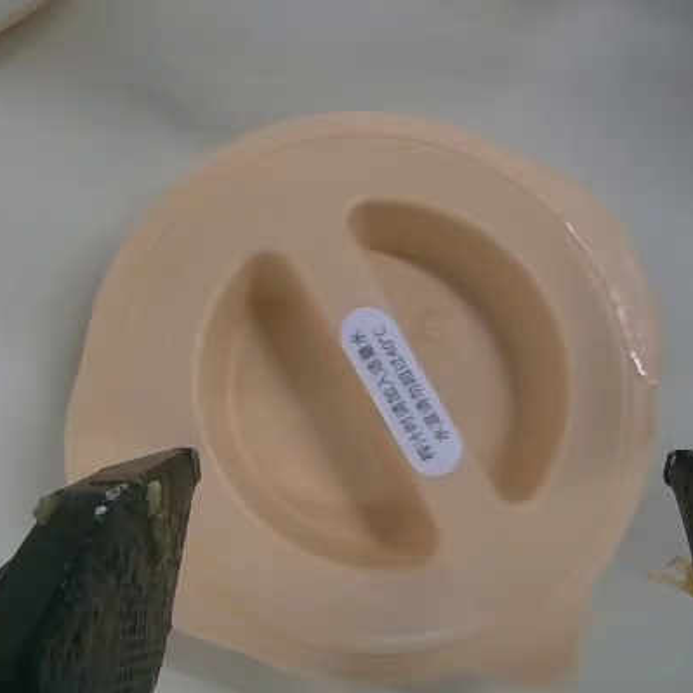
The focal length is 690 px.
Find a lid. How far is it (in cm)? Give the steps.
Position in the image: (372, 384)
Opposite edges: (88, 336), (651, 435)
Size in the image = √((651 - 88)² + (435 - 336)²) = 572 px
Real size ≈ 12.0 cm
Depth = focal length · real size / size in the image = 690 · 12.0 / 572 = 14.5 cm
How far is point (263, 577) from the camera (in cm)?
13.4
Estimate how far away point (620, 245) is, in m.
0.16
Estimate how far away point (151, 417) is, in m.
0.14
